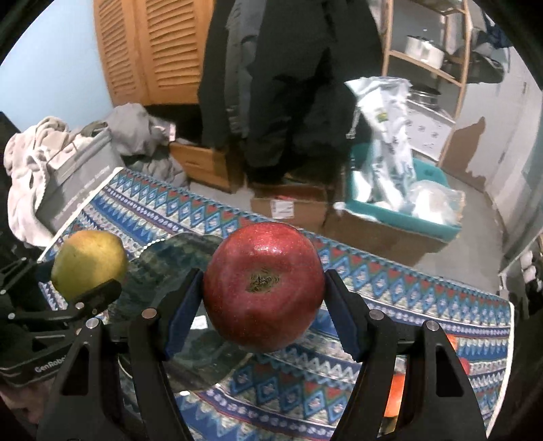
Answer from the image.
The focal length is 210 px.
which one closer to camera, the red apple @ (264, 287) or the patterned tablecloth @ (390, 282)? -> The closer one is the red apple.
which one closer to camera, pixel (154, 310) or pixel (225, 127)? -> The closer one is pixel (154, 310).
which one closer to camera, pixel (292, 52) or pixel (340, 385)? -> The closer one is pixel (340, 385).
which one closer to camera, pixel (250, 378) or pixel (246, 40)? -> The closer one is pixel (250, 378).
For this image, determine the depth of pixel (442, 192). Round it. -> The camera is 39 centimeters from pixel (442, 192).
